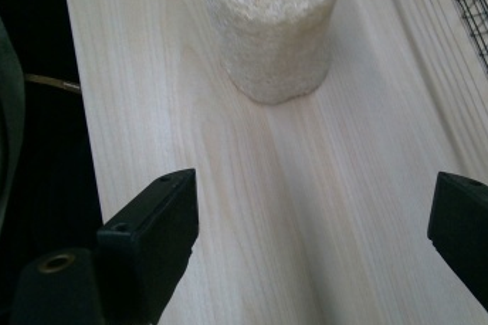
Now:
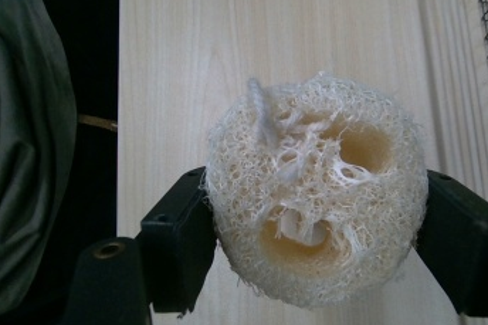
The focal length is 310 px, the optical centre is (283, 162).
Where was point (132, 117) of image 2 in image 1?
[85, 16]
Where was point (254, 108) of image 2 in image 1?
out of view
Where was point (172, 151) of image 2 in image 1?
[133, 38]
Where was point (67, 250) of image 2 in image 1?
[33, 209]
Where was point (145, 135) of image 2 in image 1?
[102, 30]
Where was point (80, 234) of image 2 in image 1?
[45, 192]
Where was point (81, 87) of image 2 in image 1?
[23, 47]
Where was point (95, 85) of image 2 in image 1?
[39, 44]
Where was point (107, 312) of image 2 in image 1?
on the gripper
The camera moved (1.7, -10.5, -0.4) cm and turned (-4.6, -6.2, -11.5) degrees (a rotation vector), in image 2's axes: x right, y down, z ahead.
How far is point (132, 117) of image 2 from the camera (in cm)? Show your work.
Same point in image 1: (85, 16)
Lens distortion: small
With the camera's turn undone = (85, 16) rotated by (4.6, 6.2, 11.5) degrees = (156, -40)
Disparity in y = -40 − 117 = -157 px
Pixels from centre = -40 − 162 = -202 px
Depth = (focal length × move down − pixels from centre × move ahead) / disparity = (310 × (-10.5) − (-202) × (-0.4)) / (-157) = (-3255 − 80.8) / (-157) = -3335.8 / (-157) = 21.2 cm
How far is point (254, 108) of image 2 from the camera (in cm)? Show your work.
Same point in image 1: out of view, so can't triangulate
Depth by eye ≈ 7.8 cm
